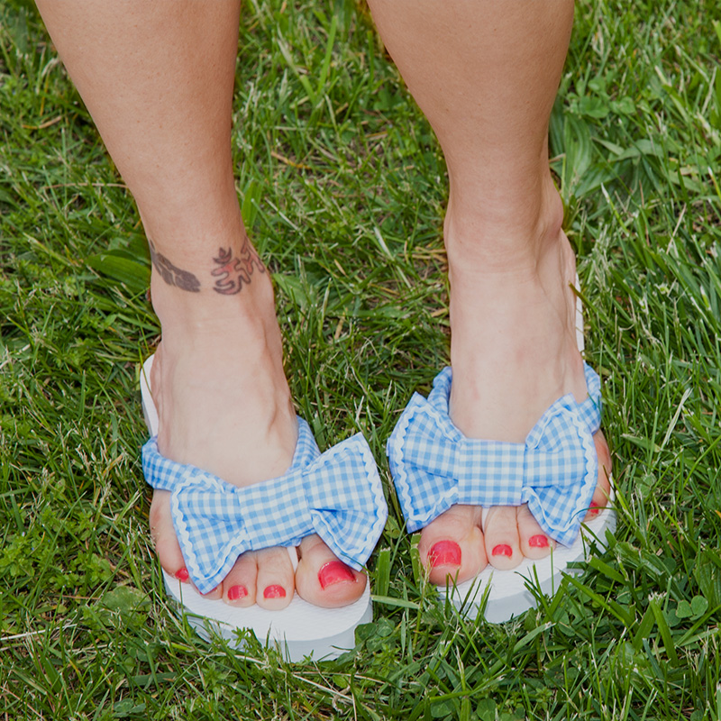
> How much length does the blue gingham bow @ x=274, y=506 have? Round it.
Measured along its longest side, the blue gingham bow @ x=274, y=506 is about 4 inches.
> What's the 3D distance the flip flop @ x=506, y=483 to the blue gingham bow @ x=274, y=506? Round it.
The real-world distance between the flip flop @ x=506, y=483 and the blue gingham bow @ x=274, y=506 is approximately 4 inches.
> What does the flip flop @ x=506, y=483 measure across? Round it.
Width-wise, the flip flop @ x=506, y=483 comes in at 4 inches.
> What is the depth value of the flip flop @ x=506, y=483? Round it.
The image puts the flip flop @ x=506, y=483 at a depth of 24 inches.
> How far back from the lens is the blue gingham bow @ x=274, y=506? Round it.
The blue gingham bow @ x=274, y=506 lies at roughly 24 inches from the camera.
